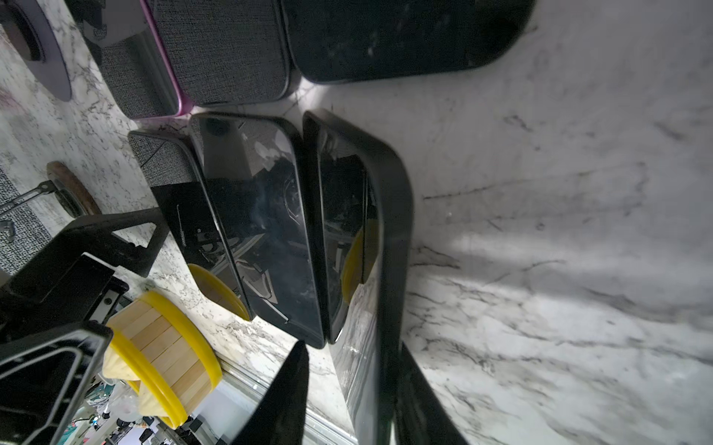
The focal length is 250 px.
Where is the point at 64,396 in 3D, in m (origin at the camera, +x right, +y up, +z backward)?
(-0.152, -0.093, -0.134)

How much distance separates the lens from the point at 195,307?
287 millimetres

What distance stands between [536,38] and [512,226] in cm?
5.1

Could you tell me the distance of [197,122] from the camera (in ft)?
0.41

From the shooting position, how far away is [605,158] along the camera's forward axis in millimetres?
66

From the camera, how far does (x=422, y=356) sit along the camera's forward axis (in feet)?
0.45

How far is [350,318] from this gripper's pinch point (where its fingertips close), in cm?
4.2

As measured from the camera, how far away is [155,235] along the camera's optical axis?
20.9 centimetres

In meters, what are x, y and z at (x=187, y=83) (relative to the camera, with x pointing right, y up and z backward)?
(-0.076, 0.059, -0.119)

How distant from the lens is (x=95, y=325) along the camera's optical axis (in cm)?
12.7

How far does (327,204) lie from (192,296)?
0.25 m

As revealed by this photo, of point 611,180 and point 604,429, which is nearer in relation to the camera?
point 611,180

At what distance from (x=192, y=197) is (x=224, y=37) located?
9.9 cm

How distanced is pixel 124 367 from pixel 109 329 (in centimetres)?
28.0

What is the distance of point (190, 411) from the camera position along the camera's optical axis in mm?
315

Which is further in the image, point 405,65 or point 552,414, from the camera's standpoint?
point 552,414

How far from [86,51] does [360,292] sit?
0.734ft

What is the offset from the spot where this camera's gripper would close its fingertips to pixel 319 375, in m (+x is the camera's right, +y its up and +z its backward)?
(-0.021, -0.078, -0.116)

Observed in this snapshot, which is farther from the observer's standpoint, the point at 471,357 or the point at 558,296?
the point at 471,357

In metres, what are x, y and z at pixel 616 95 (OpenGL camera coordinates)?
(0.066, 0.027, -0.060)

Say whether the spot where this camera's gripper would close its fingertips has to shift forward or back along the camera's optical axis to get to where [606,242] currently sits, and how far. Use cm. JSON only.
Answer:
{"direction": "back", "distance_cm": 2.0}

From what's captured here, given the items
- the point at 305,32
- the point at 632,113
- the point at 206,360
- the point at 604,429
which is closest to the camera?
the point at 632,113

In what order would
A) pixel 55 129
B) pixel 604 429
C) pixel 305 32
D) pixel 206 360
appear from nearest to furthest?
pixel 305 32, pixel 604 429, pixel 55 129, pixel 206 360

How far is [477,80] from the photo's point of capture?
72 millimetres

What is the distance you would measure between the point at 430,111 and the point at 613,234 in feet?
0.21

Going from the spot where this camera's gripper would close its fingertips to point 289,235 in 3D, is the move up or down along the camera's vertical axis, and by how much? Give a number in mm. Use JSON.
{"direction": "up", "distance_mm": 40}

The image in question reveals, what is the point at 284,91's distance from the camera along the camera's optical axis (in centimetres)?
9.6
